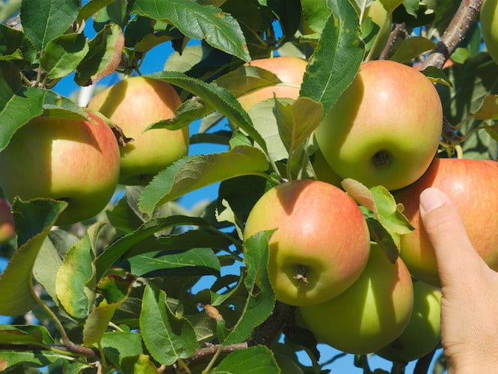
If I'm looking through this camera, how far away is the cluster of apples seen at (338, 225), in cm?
68.5 cm

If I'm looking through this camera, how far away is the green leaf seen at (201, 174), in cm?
68.1 cm

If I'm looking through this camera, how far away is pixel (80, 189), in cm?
72.5 cm

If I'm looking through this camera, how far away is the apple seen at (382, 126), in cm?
71.2 cm

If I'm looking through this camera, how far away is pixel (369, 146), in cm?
71.4 cm

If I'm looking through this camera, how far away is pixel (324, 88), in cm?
69.3 cm

